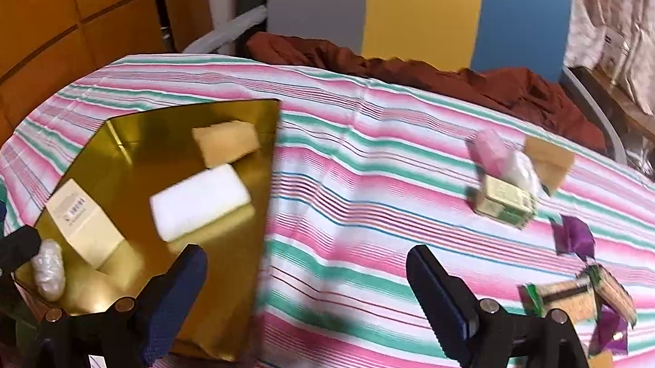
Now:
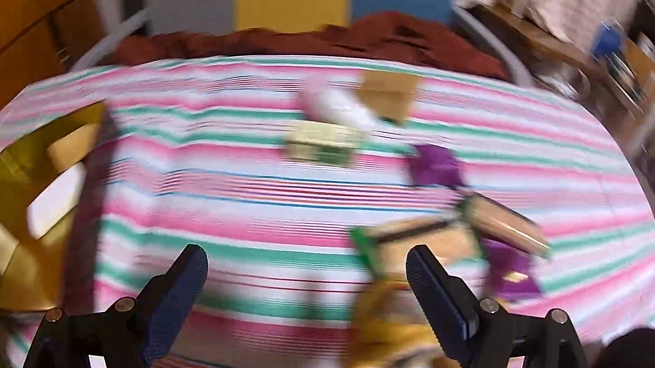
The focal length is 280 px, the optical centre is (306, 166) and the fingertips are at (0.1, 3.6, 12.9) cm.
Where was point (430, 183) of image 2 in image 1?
[570, 251]
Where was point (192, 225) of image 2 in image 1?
[391, 266]
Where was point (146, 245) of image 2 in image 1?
[339, 281]
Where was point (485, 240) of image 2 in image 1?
[602, 305]
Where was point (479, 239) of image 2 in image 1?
[598, 303]
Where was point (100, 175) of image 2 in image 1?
[269, 185]
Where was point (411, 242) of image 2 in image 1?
[562, 302]
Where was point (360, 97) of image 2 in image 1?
[531, 163]
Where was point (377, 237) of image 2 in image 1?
[545, 295]
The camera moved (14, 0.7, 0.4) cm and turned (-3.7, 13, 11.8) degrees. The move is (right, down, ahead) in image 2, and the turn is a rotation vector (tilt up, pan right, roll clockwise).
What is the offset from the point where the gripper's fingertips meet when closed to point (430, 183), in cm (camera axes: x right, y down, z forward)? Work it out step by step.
Same point in image 1: (570, 251)
Lens distortion: too large to triangulate
Estimated depth ≈ 25.9 cm
Right of the camera ≈ 12.4 cm
Down from the camera ≈ 1.6 cm
From the fingertips = (right, down, depth) - fingertips = (12.4, 1.6, 25.9) - (0.1, 3.6, 12.9) = (12.3, -2.0, 13.0) cm
Would closing now pinch that exact spot? no
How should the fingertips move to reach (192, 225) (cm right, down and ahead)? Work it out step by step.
Same point in image 1: (391, 266)
Lens distortion: too large to triangulate
Estimated depth ≈ 23.7 cm
Right of the camera ≈ -10.4 cm
Down from the camera ≈ 5.3 cm
From the fingertips = (right, down, depth) - fingertips = (-10.4, 5.3, 23.7) - (0.1, 3.6, 12.9) = (-10.5, 1.7, 10.8) cm
Would closing now pinch that exact spot? no
